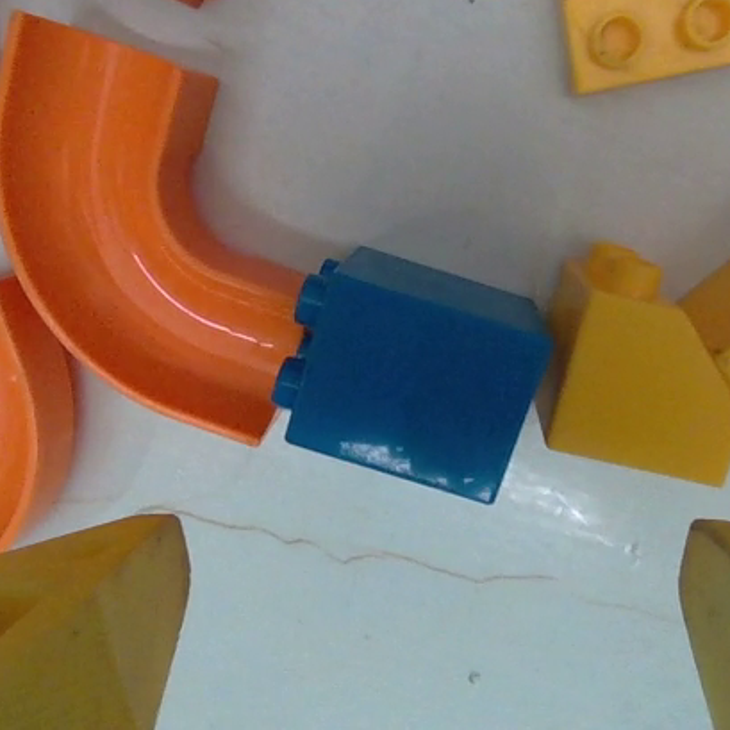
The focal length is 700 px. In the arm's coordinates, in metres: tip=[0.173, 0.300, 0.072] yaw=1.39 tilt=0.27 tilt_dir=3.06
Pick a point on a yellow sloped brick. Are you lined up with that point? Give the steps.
Yellow sloped brick: at (638, 382)
Spot straight below the gripper: (442, 468)
Error right in the image ≈ 0.032 m
Error up in the image ≈ 0.015 m
Image right, in the arm's axes = (cos(yaw), sin(yaw)) = (cos(1.39), sin(1.39)) = (0.180, 0.984)
Image up, in the arm's axes = (-sin(yaw), cos(yaw)) = (-0.984, 0.180)
Move = error right · image right + error up · image up = 0.032 · (0.180, 0.984) + 0.015 · (-0.984, 0.180) = (-0.009, 0.034) m
New position = tip + move = (0.173, 0.300) + (-0.009, 0.034) = (0.164, 0.334) m
Distance to move = √((-0.009)² + 0.034²) = 0.035 m
Lined up (within 0.02 m)? 0.035 ≥ 0.02, so no
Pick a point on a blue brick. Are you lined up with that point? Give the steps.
Blue brick: at (414, 391)
Spot straight below the gripper: (442, 468)
Error right in the image ≈ -0.004 m
Error up in the image ≈ 0.013 m
Image right, in the arm's axes = (cos(yaw), sin(yaw)) = (cos(1.39), sin(1.39)) = (0.180, 0.984)
Image up, in the arm's axes = (-sin(yaw), cos(yaw)) = (-0.984, 0.180)
Move = error right · image right + error up · image up = -0.004 · (0.180, 0.984) + 0.013 · (-0.984, 0.180) = (-0.014, -0.002) m
New position = tip + move = (0.173, 0.300) + (-0.014, -0.002) = (0.159, 0.298) m
Distance to move = √((-0.014)² + (-0.002)²) = 0.014 m
Lined up (within 0.02 m)? 0.014 < 0.02, so yes
